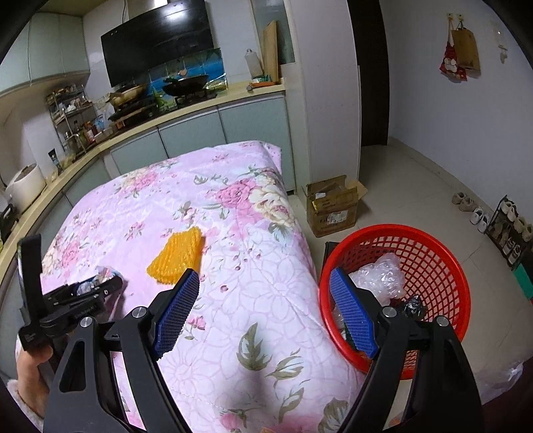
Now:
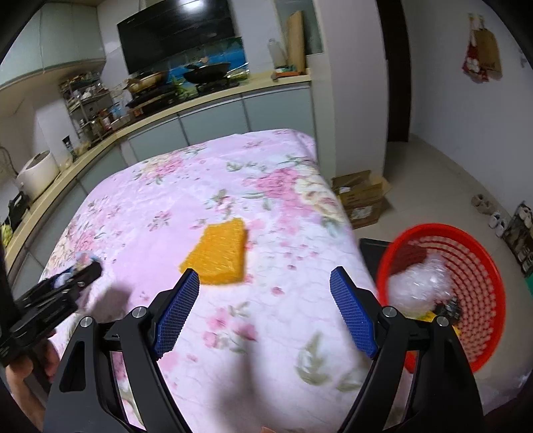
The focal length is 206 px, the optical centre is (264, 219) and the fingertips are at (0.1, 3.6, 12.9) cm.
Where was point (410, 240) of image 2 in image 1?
[362, 241]
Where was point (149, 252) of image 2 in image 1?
[125, 259]
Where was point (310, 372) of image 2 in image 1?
[248, 358]
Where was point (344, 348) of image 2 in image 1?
[278, 339]
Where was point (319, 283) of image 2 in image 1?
[260, 281]
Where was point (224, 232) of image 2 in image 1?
[184, 240]
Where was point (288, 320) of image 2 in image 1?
[232, 313]
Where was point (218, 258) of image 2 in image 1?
[177, 261]
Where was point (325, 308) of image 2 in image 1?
[263, 303]
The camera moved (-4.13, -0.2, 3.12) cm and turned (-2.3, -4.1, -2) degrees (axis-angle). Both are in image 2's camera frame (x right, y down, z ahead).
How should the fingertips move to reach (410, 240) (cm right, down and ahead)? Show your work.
Match in image 1: (362, 241)
Lens distortion: too large to triangulate
Estimated depth ~ 21.1 cm
Right of the camera ~ 18.5 cm
Down from the camera ~ 2.7 cm
From the fingertips = (right, down, depth) - fingertips = (18.5, 2.7, 21.1) - (0.1, 3.6, 12.9) = (18.4, -0.9, 8.2) cm
If I closed now, would that point be between the fingertips? no
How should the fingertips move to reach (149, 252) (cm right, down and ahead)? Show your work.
Match in image 1: (125, 259)
Lens distortion: too large to triangulate
Estimated depth ~ 25.1 cm
Right of the camera ~ -16.1 cm
Down from the camera ~ 4.7 cm
From the fingertips = (right, down, depth) - fingertips = (-16.1, 4.7, 25.1) - (0.1, 3.6, 12.9) = (-16.2, 1.1, 12.2) cm
If I closed now, would that point be between the fingertips? no
